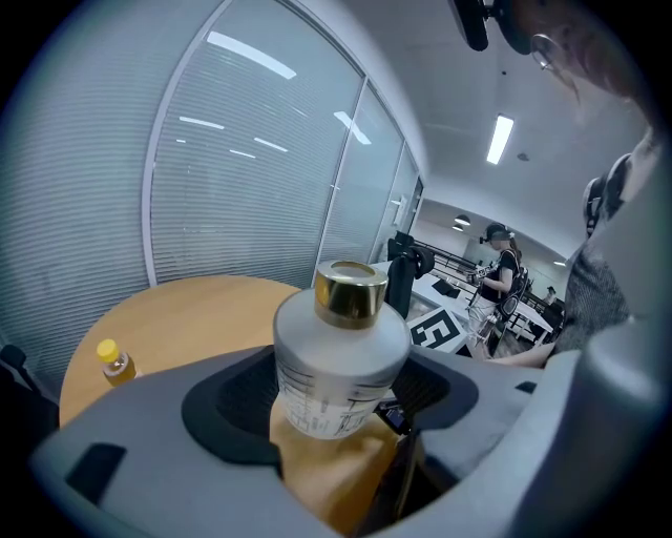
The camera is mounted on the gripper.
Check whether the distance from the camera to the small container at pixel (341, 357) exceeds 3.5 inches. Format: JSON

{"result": false}

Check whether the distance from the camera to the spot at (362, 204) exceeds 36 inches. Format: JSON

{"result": true}

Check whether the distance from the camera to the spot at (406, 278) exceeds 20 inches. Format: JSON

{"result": true}

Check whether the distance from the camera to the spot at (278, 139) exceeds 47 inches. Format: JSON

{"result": false}

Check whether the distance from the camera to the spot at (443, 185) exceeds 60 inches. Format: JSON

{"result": true}

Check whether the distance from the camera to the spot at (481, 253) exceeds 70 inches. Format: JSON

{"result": true}

